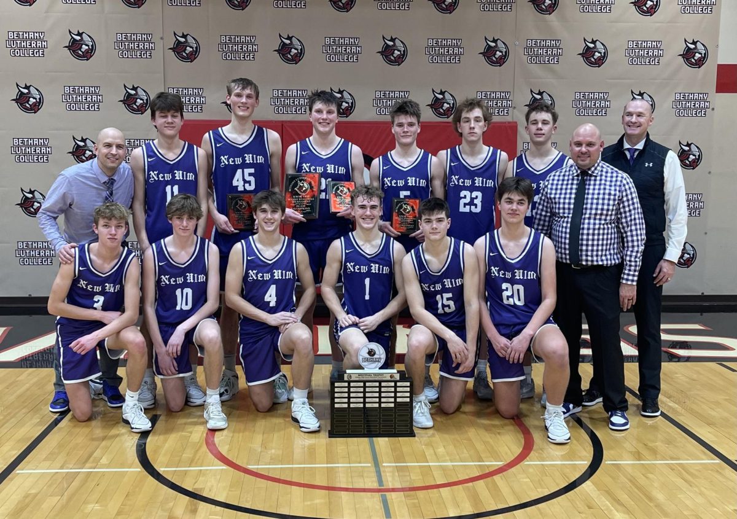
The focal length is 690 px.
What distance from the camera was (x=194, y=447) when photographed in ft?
13.1

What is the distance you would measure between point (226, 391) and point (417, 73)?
474 cm

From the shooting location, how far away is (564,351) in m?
4.14

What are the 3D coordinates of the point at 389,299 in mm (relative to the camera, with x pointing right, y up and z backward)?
(139, -270, -4641)

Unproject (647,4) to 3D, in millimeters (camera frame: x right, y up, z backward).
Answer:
(3317, 3029, -8148)

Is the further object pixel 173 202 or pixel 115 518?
pixel 173 202

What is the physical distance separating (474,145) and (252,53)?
3931mm

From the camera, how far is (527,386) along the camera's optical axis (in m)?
4.96

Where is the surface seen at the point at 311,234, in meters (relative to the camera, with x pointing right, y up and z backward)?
(-0.42, 0.18, -5.03)

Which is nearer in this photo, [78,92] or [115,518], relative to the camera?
[115,518]

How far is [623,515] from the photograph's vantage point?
321cm

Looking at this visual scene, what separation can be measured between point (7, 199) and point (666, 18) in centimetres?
806

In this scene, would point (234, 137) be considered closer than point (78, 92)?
Yes

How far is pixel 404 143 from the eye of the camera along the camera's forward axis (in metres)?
4.94

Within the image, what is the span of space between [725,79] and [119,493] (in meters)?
8.12

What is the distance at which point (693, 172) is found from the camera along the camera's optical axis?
8383mm

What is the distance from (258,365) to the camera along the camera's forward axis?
4.51 m

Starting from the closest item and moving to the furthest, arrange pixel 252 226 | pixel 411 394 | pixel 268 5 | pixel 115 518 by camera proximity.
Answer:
pixel 115 518 < pixel 411 394 < pixel 252 226 < pixel 268 5

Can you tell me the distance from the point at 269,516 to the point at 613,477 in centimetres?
181

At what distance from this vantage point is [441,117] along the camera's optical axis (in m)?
8.12

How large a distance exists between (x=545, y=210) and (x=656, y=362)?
4.13 ft

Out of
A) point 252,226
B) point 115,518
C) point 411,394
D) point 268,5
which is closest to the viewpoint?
point 115,518

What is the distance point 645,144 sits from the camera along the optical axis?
4.51 m
